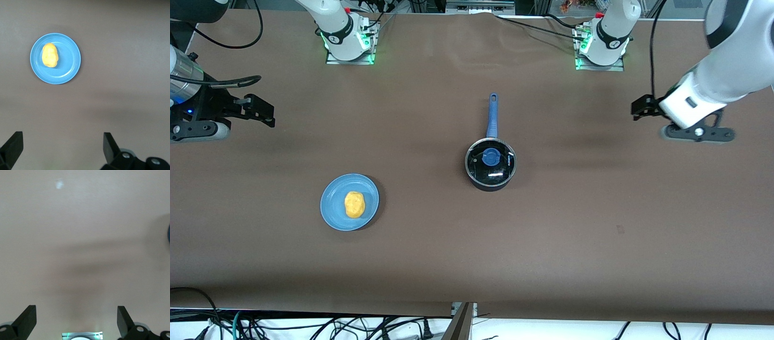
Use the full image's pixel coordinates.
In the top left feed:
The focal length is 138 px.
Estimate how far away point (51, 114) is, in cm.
60.9
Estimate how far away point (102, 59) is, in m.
0.568
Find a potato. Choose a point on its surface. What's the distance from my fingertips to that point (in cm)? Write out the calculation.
Where the fingertips would meet: at (64, 135), depth ≈ 16.4 cm
Potato: at (49, 55), depth ≈ 51.0 cm
Ahead = object depth − fingertip depth = 51.0 − 16.4 = 34.6 cm
Right of the fingertips ≈ -7.8 cm
Down from the fingertips ≈ -17.2 cm
Total distance = √(ahead² + right² + down²) = √(34.6² + (-7.8)² + (-17.2)²) = 39.4 cm
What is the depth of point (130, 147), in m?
0.648
